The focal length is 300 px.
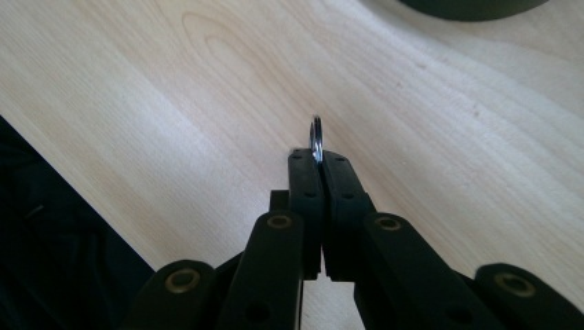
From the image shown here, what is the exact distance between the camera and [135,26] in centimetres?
19.4

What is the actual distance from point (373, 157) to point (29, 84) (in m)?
0.237

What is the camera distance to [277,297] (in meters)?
0.051

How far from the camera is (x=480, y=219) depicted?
177 millimetres

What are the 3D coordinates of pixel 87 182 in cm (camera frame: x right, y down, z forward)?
(-14.0, 1.2, 20.4)

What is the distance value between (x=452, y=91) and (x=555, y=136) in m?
0.063

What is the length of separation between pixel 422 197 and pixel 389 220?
4.67 inches

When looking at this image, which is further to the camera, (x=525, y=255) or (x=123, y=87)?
(x=123, y=87)

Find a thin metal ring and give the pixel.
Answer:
[316,135]

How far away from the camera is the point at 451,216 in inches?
7.02

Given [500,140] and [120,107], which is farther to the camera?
[120,107]

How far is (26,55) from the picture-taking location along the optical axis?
0.670ft

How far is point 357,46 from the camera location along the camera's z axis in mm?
179

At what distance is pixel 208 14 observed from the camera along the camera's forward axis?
0.616 feet

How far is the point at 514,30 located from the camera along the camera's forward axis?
168 millimetres

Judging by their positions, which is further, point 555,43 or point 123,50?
point 123,50

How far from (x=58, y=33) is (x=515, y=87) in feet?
0.953

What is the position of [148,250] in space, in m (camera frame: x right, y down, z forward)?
(-0.097, 0.059, 0.202)
